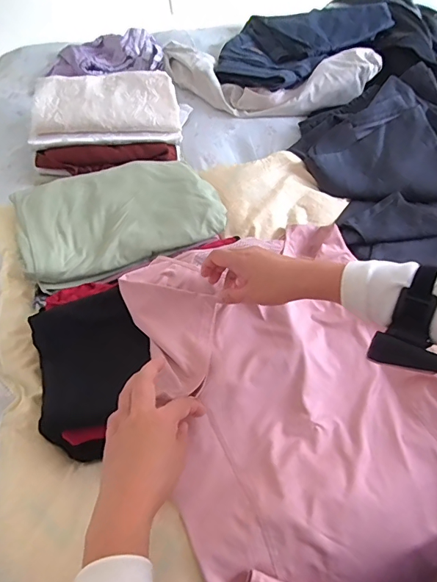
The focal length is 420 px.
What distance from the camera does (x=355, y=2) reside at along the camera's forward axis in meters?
1.071

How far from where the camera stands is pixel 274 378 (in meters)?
0.513

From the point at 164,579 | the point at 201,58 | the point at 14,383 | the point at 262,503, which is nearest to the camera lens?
the point at 164,579

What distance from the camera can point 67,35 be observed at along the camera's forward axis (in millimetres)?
2142

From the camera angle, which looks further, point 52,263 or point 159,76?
point 159,76

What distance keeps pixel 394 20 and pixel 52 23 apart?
5.841 feet

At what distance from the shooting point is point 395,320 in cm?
40.9

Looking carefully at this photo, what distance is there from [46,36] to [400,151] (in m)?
2.055

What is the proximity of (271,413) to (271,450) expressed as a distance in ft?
0.141

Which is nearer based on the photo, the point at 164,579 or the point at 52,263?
the point at 164,579

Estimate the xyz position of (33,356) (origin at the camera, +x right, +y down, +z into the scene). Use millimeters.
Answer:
(-244, 88, 572)

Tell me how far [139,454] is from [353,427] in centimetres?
26.6

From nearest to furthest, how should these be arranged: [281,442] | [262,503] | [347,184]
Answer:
[262,503]
[281,442]
[347,184]

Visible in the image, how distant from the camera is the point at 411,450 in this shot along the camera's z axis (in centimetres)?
48.0

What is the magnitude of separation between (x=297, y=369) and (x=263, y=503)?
0.536 feet

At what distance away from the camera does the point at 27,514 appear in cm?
43.3

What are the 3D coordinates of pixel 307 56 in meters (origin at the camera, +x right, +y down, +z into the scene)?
(0.202, -0.525, 0.949)

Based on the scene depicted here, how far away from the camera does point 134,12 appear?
6.943 feet

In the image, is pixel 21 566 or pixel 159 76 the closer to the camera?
pixel 21 566

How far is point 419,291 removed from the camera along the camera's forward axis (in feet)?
1.281

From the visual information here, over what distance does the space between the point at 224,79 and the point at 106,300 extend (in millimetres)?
624

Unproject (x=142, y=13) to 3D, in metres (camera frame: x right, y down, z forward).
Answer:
(-0.366, -1.349, 2.111)

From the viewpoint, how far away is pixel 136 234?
0.640 metres
